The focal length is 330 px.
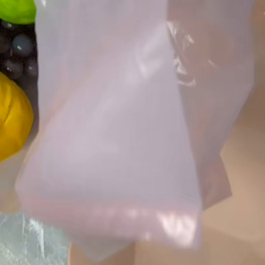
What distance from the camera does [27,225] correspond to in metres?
0.287

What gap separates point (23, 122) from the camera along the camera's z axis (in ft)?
0.853

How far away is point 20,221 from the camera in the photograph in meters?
0.288

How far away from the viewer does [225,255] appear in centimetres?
25.4

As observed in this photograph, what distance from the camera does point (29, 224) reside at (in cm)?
28.7

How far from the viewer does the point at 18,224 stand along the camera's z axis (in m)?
0.288

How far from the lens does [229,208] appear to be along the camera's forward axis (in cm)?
26.3
